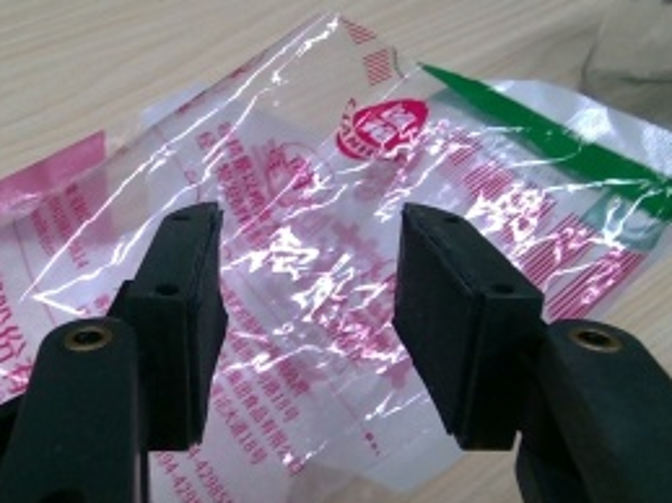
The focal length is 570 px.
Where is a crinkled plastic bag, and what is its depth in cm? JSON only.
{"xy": [338, 133], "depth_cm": 16.3}
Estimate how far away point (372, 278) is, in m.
0.141
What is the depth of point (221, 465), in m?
0.116
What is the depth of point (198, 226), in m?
0.098
